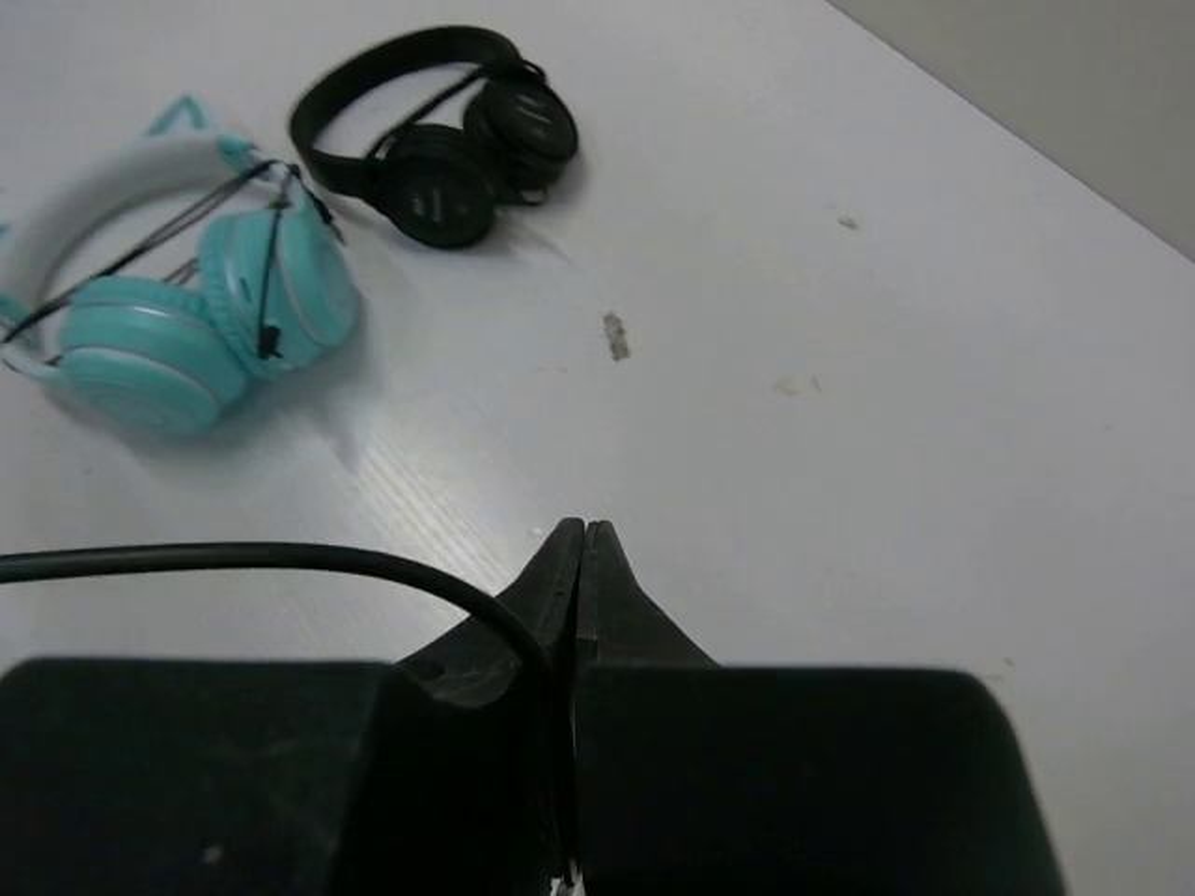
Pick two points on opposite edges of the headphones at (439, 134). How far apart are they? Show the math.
Real size: about 14.1 cm
Edge pixels: (343, 193), (542, 71)
Size in pixels = sqrt((542 - 343)^2 + (193 - 71)^2) = 233 px
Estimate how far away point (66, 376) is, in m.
0.331
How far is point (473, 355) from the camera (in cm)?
40.8
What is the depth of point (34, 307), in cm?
40.8
